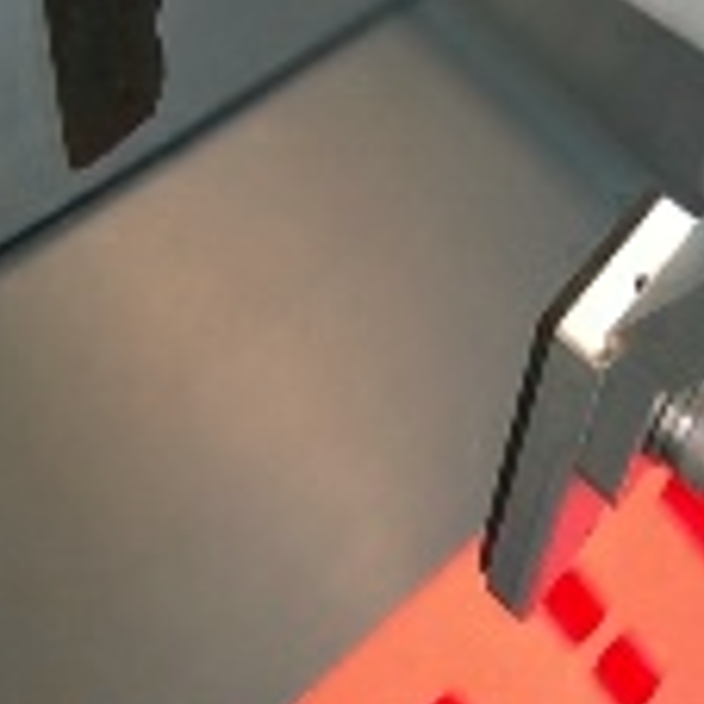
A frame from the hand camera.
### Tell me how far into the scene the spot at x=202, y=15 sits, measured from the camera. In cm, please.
Approximately 49 cm.

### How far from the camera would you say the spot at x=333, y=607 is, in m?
Approximately 0.38 m.

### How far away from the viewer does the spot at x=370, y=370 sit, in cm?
Approximately 44 cm.

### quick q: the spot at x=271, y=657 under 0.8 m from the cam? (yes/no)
Yes.

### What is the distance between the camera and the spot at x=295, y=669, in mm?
Approximately 365 mm.

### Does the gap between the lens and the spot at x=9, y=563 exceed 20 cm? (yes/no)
Yes.

